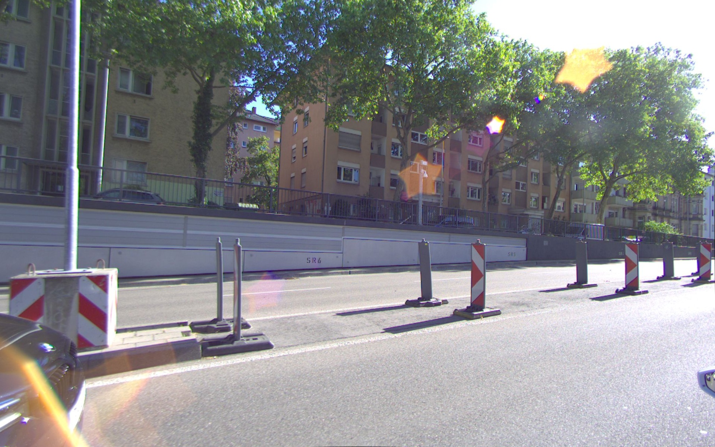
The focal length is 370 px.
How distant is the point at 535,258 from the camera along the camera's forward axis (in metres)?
20.9

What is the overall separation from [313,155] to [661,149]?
31351mm

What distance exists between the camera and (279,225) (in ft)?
45.5

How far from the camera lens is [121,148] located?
2289 cm

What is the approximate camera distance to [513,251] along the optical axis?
68.3 ft

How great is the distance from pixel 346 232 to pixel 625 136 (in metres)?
25.7

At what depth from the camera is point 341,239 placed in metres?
15.2

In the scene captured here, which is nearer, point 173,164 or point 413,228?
point 413,228

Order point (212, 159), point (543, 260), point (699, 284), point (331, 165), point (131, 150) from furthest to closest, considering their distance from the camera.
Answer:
point (331, 165) > point (212, 159) > point (131, 150) > point (543, 260) > point (699, 284)

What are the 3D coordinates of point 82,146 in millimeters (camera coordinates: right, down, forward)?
(-19440, -5331, 25666)

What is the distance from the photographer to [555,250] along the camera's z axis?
22.7m

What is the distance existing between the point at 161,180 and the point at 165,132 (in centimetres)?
310

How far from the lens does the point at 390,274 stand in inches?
523

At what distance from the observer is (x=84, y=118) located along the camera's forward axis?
71.3 ft

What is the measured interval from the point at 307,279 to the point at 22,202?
8.14 m

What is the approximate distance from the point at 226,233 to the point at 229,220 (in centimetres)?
44

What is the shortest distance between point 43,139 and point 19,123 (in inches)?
50.1

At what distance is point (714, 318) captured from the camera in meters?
6.47

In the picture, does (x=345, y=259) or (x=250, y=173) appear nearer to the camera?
(x=345, y=259)

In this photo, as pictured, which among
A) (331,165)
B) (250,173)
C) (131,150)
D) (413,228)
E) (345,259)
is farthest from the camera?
(250,173)

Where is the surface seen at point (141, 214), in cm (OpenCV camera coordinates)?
(-690, -35, 1156)

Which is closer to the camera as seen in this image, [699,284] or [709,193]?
[699,284]

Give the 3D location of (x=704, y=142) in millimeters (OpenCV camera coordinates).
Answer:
(34240, -8008, 36467)
